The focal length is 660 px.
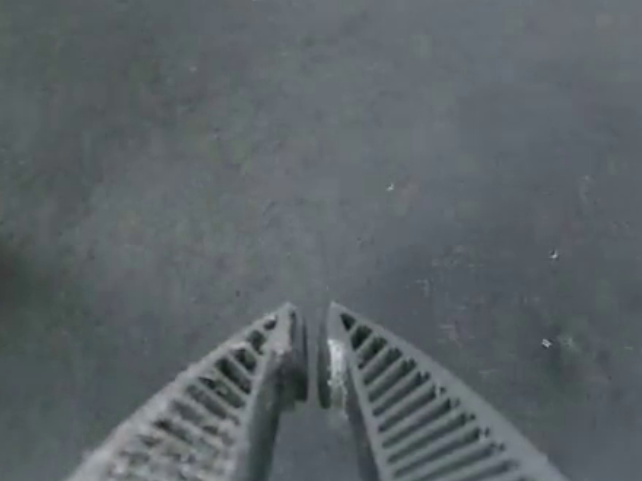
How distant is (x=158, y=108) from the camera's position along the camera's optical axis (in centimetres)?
20.8

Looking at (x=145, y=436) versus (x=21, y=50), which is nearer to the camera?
(x=145, y=436)

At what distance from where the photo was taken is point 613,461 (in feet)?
0.606

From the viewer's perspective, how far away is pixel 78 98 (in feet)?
0.676

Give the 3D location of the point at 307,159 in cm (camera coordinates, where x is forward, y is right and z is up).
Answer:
(20.7, -0.4, 2.5)

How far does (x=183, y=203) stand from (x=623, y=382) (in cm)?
14.0

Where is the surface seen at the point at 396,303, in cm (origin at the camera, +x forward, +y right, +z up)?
(19.4, 2.2, -1.9)

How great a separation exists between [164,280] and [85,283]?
0.021 metres

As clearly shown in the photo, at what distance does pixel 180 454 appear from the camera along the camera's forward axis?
9.4cm

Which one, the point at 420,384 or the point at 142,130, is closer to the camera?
the point at 420,384

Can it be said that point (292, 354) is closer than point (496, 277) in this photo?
Yes

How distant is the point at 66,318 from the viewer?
0.606 feet

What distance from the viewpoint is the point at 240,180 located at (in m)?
0.202

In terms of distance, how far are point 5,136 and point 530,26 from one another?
175mm

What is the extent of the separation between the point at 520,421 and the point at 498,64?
0.390 feet

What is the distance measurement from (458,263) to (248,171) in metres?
0.070

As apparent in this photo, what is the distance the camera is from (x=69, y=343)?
0.600 feet

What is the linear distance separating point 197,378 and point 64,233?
10.1 cm

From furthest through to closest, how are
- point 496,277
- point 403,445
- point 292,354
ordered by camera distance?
point 496,277
point 292,354
point 403,445

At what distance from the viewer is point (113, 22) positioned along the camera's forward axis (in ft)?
0.707

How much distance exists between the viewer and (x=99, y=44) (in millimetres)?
213

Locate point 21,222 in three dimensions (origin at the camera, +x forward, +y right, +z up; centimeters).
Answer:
(19.2, -8.4, 0.5)

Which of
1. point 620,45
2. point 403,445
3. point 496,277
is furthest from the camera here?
point 620,45
